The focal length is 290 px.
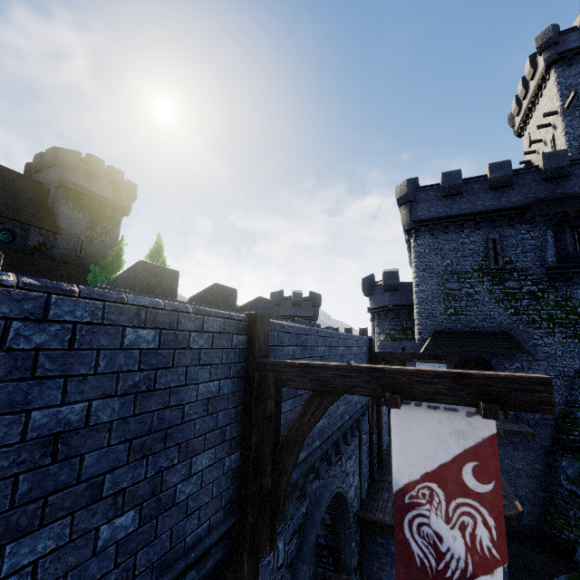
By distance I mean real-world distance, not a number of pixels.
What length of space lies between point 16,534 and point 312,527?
273 inches

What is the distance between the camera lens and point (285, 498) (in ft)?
11.9

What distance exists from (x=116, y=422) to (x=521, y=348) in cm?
2271

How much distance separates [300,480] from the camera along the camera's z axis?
594 cm

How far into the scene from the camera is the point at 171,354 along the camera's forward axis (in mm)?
2883

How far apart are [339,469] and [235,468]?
7.37 meters

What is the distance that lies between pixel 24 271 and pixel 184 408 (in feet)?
91.2

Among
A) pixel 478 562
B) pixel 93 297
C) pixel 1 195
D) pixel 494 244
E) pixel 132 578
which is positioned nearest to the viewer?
pixel 93 297

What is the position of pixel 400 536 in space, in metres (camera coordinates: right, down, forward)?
(1.28, 2.87, 3.37)

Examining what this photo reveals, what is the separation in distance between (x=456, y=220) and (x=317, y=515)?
21347 mm

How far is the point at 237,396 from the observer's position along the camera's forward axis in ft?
12.6

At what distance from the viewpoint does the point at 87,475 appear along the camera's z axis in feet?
6.98

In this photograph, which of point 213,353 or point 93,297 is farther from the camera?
point 213,353

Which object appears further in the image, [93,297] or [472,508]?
[472,508]

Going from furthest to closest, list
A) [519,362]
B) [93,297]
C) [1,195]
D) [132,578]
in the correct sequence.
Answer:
[1,195] > [519,362] > [132,578] > [93,297]

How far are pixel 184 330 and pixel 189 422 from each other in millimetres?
976

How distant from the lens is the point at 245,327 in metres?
4.07

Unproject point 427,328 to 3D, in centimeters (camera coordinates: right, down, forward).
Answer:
(1009, 283, 2131)

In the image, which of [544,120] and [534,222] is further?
[544,120]

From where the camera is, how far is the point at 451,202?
857 inches

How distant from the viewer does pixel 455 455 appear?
10.8 feet

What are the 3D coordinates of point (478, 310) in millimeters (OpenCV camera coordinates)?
(13080, 1418, 20172)

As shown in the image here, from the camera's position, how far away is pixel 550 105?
87.7 feet
